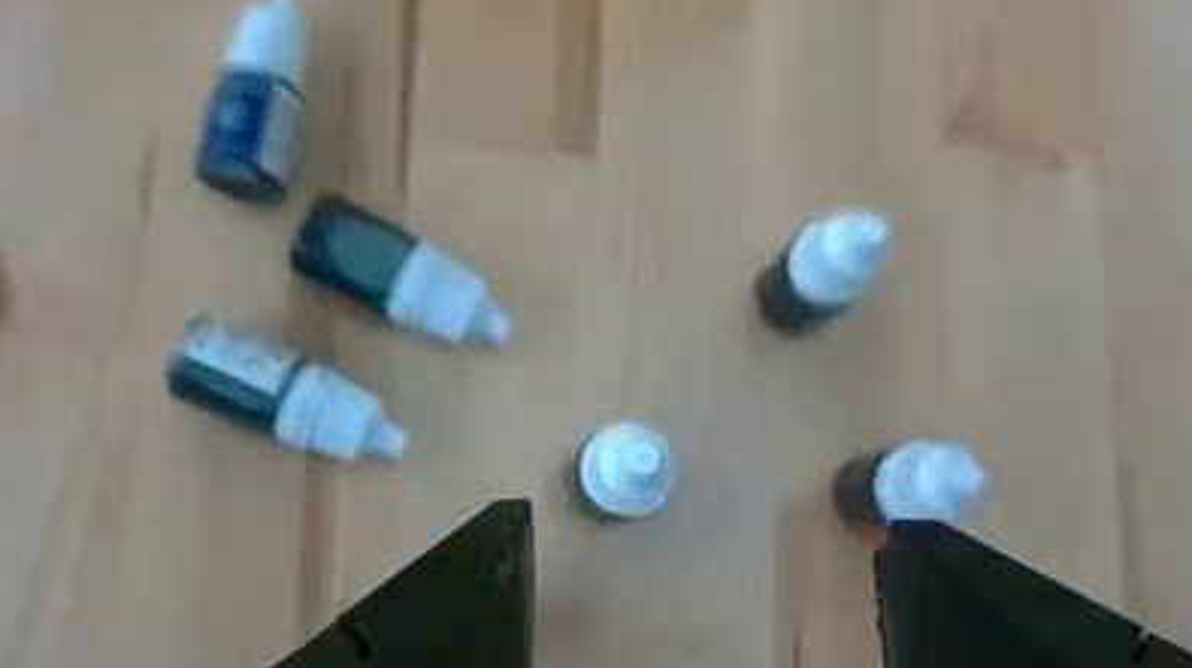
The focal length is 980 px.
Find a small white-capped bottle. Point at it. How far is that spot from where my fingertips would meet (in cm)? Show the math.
Where the fingertips would meet: at (719, 549), depth ≈ 11.0 cm
Small white-capped bottle: at (252, 382), depth ≈ 19.2 cm
Forward = object depth - fingertip depth = 19.2 - 11.0 = 8.2 cm
Right of the fingertips ≈ -8.4 cm
Down from the fingertips ≈ -1.8 cm
Distance = √(forward² + right² + down²) = √(8.2² + (-8.4)² + (-1.8)²) = 11.9 cm
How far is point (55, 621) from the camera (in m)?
0.196
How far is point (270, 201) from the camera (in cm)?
21.7
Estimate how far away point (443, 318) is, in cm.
20.6
